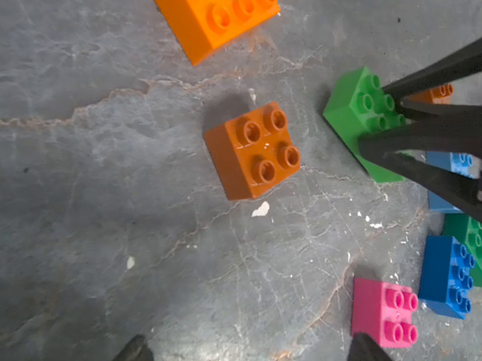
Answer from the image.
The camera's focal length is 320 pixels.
Relative to the camera, the pink square brick at pixel 385,302 sits at a depth of 17 cm.
The side offset from the fingertips to the pink square brick at pixel 385,302 works out to 8 cm right.
